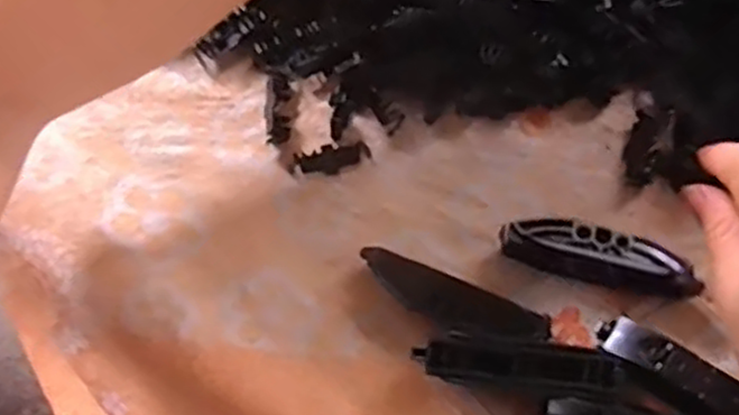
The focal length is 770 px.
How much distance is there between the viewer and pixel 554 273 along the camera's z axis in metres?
0.32

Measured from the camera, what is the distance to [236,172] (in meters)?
0.34

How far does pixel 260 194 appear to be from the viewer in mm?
336

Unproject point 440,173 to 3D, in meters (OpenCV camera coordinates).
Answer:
(0.031, -0.015, 0.336)

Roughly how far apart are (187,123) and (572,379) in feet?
0.65

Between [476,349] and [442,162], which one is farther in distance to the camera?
[442,162]

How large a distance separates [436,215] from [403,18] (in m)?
0.09

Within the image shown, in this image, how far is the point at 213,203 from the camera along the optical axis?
33.6 cm

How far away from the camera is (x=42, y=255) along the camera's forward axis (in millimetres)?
327

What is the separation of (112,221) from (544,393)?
191 millimetres

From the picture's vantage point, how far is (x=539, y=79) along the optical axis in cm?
34.0

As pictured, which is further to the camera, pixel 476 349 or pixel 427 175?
pixel 427 175

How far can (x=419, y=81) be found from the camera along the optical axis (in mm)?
344

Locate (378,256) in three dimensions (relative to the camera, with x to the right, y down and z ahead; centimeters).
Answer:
(0.4, 2.0, 31.2)

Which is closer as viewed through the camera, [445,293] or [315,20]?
[445,293]

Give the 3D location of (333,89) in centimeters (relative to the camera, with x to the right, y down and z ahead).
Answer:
(-1.6, -5.3, 34.9)

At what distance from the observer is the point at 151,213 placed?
33.5 cm

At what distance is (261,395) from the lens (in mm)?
304

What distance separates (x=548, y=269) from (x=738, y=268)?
0.243 feet

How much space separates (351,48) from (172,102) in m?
0.08

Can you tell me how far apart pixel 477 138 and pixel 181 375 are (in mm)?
161
